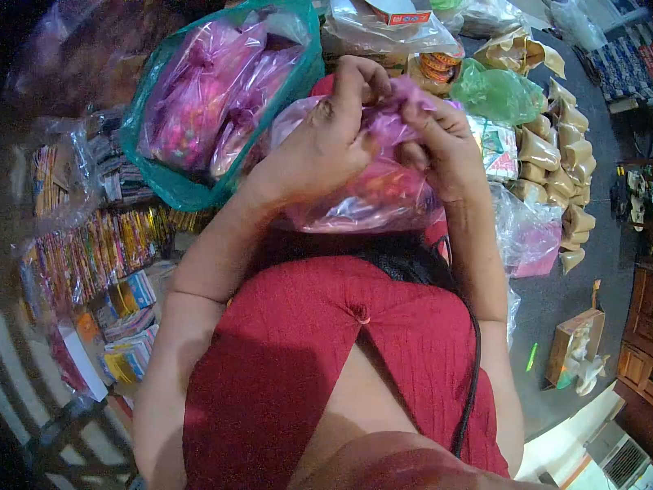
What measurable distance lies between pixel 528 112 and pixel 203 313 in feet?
3.324

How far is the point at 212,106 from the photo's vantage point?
9.90 inches

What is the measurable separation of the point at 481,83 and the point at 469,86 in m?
0.042

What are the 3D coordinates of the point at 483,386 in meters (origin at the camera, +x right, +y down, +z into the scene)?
(0.127, 0.117, 0.153)

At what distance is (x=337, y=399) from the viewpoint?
5.52 inches

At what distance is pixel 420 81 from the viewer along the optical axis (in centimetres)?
63.3

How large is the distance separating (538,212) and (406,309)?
79.6 centimetres

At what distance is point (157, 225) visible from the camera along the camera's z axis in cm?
57.5

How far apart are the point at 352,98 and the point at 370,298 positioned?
6.14 inches

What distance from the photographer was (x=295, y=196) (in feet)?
0.610

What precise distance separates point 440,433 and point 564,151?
38.60 inches

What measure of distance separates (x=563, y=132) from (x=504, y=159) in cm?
33.5

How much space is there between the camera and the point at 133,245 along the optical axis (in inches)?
18.25

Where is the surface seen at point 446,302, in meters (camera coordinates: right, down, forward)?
(0.117, 0.056, 0.222)

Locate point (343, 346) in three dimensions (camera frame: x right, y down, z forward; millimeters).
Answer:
(11, 71, 165)

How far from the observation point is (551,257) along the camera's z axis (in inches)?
27.68

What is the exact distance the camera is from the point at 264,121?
262mm

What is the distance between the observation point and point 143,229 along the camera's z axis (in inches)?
20.18
